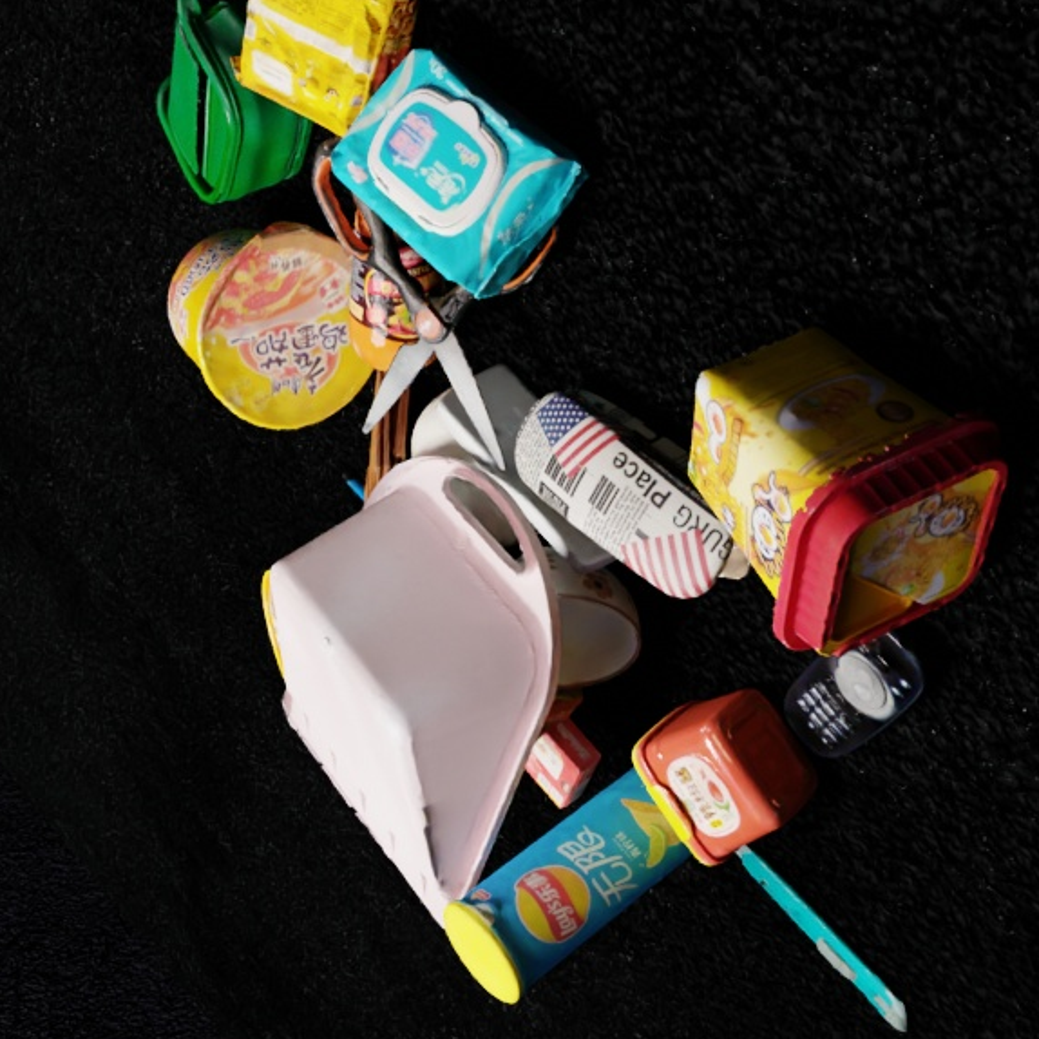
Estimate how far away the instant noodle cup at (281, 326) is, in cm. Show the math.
Edges: (276, 223), (276, 431)
Real size across the line of sight: about 14.7 cm
Size in pixels = 431 - 223 = 208 px
Focal length: about 1660 px
Distance = focal length * real size / size in pixels = 1660 * 14.7 / 208 = 117.3 cm
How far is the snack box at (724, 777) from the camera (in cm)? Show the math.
Edges: (685, 705), (768, 835)
Real size across the line of sight: about 9.5 cm
Size in pixels = sqrt((768 - 685)^2 + (835 - 705)^2) = 154 px
Distance = focal length * real size / size in pixels = 1660 * 9.5 / 154 = 102.4 cm
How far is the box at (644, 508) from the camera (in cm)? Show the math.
Edges: (527, 412), (742, 576)
Real size across the line of sight: about 15.6 cm
Size in pixels = sqrt((742 - 527)^2 + (576 - 412)^2) = 270 px
Distance = focal length * real size / size in pixels = 1660 * 15.6 / 270 = 95.9 cm
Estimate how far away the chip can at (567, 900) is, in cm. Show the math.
Edges: (465, 966), (664, 814)
Real size across the line of sight: about 16.1 cm
Size in pixels = sqrt((664 - 465)^2 + (966 - 814)^2) = 250 px
Distance = focal length * real size / size in pixels = 1660 * 16.1 / 250 = 106.9 cm
